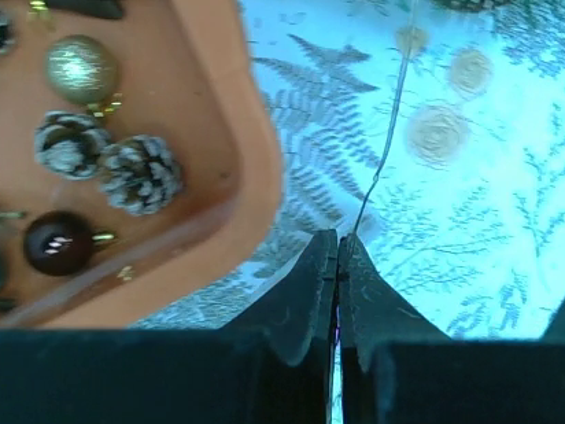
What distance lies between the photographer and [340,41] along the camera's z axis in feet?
1.01

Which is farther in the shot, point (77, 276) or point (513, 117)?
point (77, 276)

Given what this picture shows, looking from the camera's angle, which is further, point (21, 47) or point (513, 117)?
point (21, 47)

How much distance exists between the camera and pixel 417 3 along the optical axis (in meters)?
0.30

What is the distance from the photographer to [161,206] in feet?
0.99

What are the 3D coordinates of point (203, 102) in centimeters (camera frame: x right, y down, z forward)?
(-4.6, -6.5, 31.8)

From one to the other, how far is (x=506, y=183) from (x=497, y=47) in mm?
80

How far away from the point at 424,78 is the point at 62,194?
8.88 inches

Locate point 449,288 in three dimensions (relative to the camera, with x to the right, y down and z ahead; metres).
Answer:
(0.100, 0.046, 0.314)

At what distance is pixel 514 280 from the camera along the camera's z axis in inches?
12.10

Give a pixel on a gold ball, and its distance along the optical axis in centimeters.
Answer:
(81, 67), 29.3 centimeters

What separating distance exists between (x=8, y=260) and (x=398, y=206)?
0.762 feet

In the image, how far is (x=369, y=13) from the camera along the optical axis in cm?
30.4

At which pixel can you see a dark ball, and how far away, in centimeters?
[58, 243], 30.7 centimeters

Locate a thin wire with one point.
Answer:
(398, 102)

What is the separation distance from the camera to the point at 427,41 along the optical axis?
0.986 ft

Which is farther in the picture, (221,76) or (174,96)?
(174,96)

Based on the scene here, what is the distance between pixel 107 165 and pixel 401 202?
0.539 ft

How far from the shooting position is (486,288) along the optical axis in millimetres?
310

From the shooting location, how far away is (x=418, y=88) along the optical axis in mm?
304
